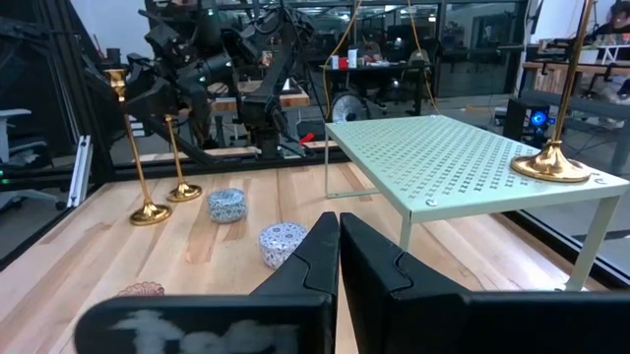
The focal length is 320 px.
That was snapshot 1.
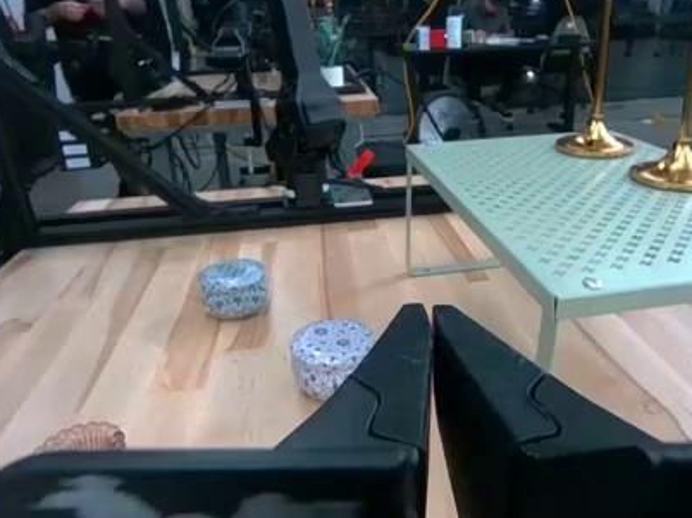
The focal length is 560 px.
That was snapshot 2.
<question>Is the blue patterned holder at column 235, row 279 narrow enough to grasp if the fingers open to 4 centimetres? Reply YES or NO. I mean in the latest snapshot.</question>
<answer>NO</answer>
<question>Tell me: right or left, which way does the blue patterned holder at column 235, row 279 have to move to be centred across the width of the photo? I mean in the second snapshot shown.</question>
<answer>right</answer>
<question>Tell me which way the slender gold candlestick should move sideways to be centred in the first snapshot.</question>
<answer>right</answer>
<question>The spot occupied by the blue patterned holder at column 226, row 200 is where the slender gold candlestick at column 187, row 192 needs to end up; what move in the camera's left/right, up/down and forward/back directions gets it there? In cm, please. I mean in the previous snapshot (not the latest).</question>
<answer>10.8 centimetres right, then 0.7 centimetres down, then 11.3 centimetres back</answer>
